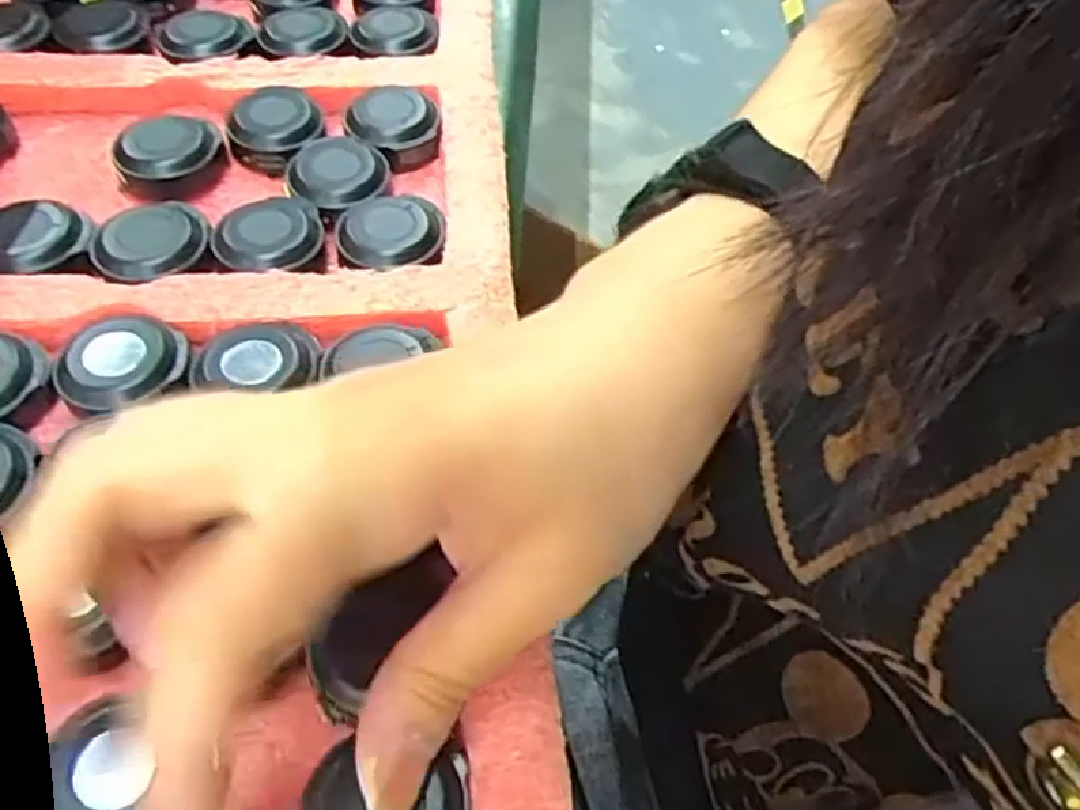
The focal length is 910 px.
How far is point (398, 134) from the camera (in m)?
0.28
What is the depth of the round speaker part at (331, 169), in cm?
26.7
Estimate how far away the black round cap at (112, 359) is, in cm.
21.8
